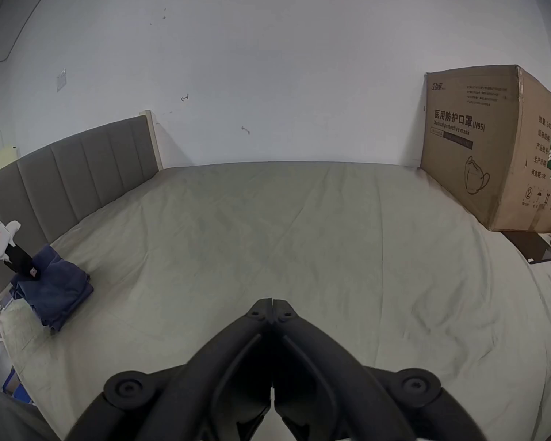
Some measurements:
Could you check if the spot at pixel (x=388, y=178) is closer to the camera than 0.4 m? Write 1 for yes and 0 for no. 0
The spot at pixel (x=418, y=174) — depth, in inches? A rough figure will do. About 31 in
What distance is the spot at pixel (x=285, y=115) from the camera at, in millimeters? About 923 mm
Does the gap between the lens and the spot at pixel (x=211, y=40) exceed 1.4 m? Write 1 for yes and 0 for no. 0
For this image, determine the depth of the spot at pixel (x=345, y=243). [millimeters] About 426 mm
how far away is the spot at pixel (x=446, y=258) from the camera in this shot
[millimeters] About 345 mm
